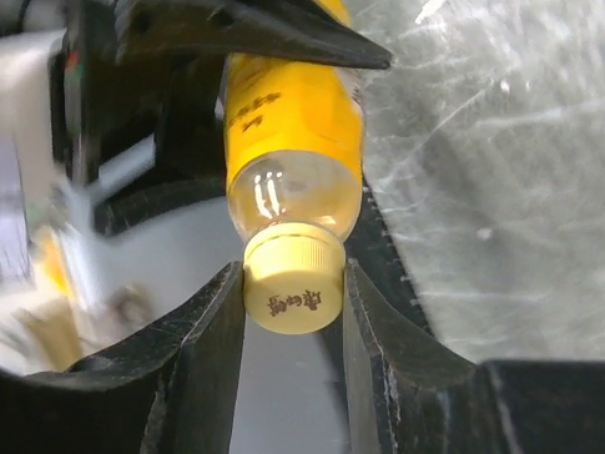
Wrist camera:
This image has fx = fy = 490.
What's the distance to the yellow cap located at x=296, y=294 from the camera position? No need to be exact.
14 cm.
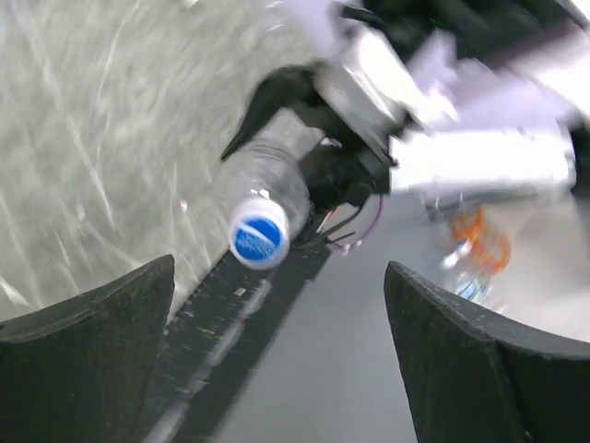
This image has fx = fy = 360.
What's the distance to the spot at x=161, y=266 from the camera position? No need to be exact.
14 cm.
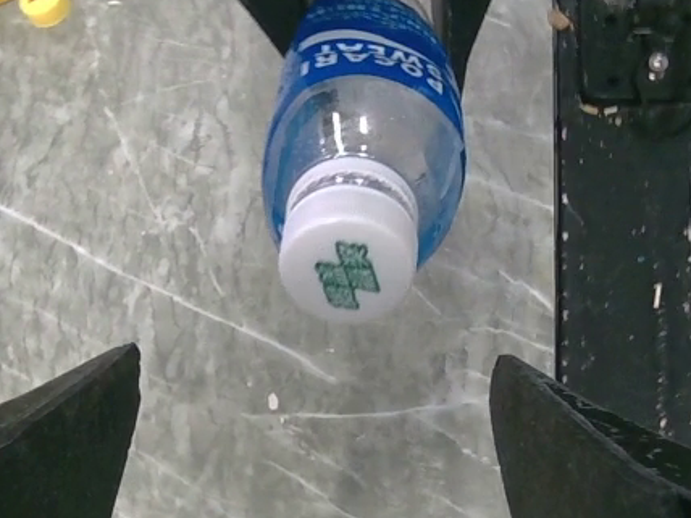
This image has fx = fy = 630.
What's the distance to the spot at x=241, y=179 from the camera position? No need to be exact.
36 cm.
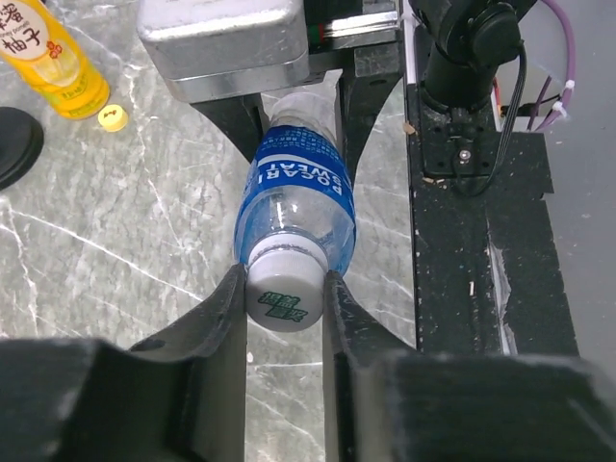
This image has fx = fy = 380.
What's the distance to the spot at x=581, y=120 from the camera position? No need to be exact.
36 cm.
